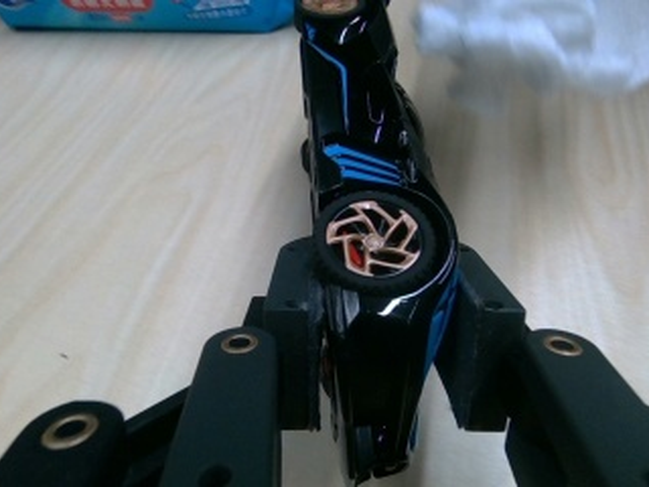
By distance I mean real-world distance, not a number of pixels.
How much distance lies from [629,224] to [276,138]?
14.4 centimetres

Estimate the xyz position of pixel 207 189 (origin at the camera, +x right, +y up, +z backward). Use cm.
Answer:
(-4.9, 2.2, -18.5)

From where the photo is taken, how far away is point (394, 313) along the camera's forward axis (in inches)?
2.92

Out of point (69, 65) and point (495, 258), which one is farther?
point (69, 65)

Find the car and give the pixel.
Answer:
[374,193]

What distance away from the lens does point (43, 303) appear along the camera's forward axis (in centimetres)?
15.8

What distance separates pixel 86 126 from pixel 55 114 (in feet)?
0.079

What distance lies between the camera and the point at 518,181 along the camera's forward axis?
6.71 inches

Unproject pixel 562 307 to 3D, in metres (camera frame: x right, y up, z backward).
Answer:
(0.075, -0.020, -0.137)

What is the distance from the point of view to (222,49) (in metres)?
0.254

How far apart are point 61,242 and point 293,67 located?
0.141 m

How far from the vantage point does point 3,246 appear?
0.177 meters

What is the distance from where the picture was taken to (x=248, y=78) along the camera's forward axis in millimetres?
233

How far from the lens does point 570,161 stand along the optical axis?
0.571 ft

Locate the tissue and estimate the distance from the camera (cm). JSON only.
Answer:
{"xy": [544, 41], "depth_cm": 11.4}

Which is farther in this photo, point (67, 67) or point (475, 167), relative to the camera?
point (67, 67)

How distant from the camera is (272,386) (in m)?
0.060

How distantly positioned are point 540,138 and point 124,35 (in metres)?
0.250

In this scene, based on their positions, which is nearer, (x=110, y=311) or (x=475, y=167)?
(x=110, y=311)
